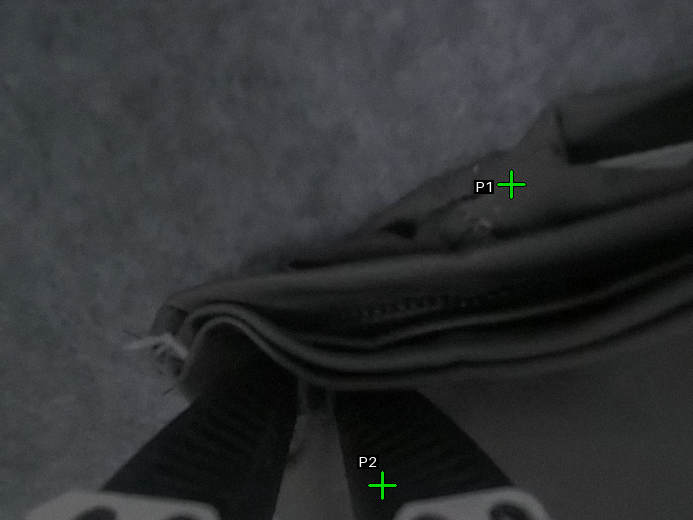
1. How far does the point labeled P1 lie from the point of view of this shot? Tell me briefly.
It's roughly 9.8 cm from the lens.
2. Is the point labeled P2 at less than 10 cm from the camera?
yes
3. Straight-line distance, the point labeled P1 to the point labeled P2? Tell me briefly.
I'd say 6.0 cm.
